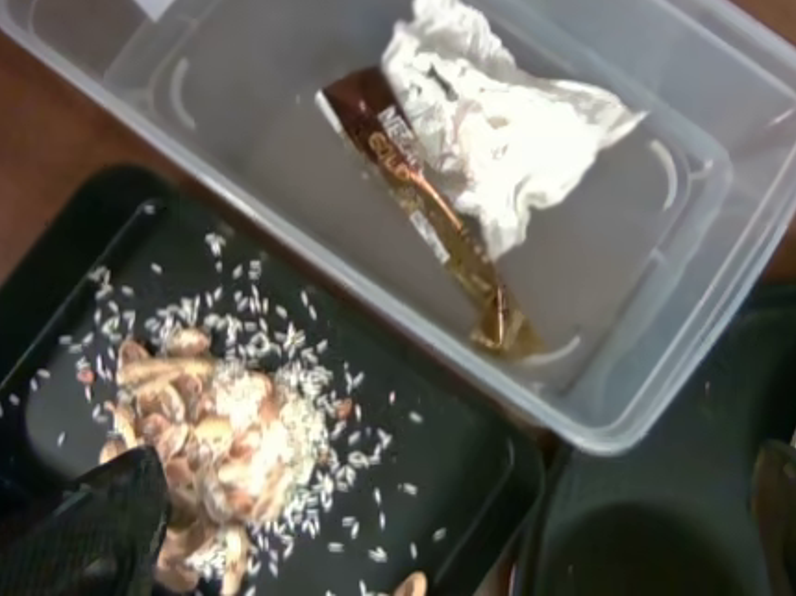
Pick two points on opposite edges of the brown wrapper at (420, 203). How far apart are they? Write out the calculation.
Real size ≈ 17.0 cm
Opposite edges: (346, 78), (511, 358)
Size in the image = √((511 − 346)² + (358 − 78)²) = 325 px
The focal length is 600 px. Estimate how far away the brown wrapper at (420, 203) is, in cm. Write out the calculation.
Distance from the camera = focal length × real size ÷ size in the image = 600 × 17.0 ÷ 325 = 31.4 cm
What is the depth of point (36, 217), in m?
0.329
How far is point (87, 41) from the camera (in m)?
0.297
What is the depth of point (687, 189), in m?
0.343
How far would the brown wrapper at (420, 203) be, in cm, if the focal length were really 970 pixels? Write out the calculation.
Distance from the camera = focal length × real size ÷ size in the image = 970 × 17.0 ÷ 325 = 50.7 cm
